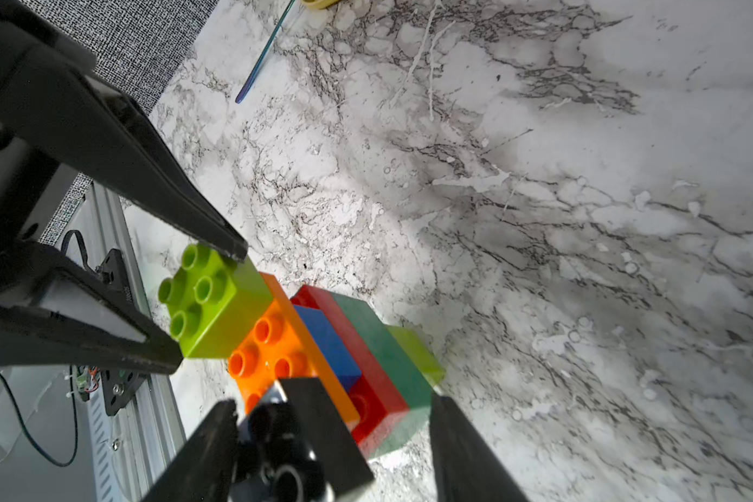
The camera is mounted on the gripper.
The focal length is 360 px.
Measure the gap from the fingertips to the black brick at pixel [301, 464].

Approximately 1.2 centimeters.

